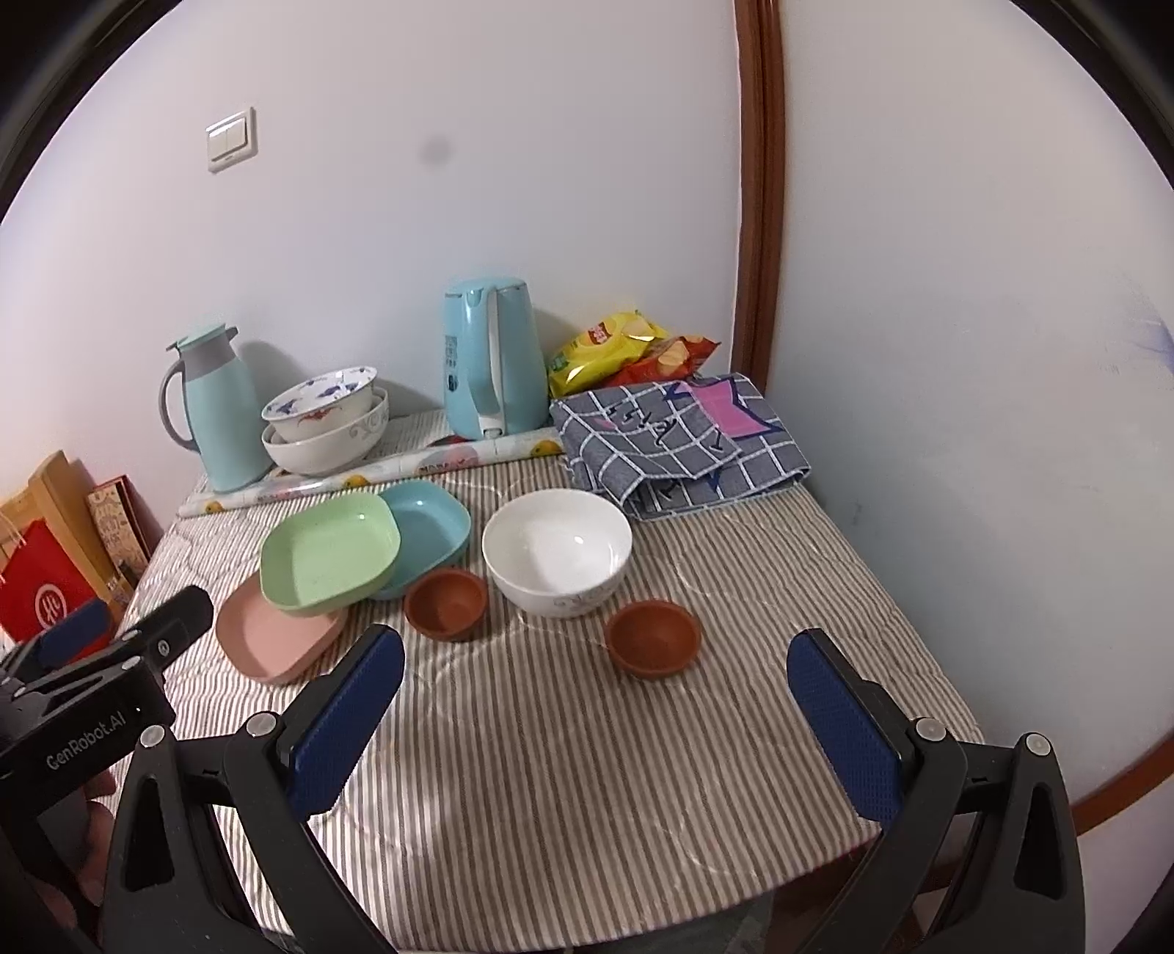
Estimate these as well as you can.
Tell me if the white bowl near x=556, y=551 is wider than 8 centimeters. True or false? True
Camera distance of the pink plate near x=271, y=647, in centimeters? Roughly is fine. 33
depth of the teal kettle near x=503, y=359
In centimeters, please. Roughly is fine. 52
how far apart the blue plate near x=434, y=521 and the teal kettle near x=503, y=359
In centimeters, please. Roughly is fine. 21
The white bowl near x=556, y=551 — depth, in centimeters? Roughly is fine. 41
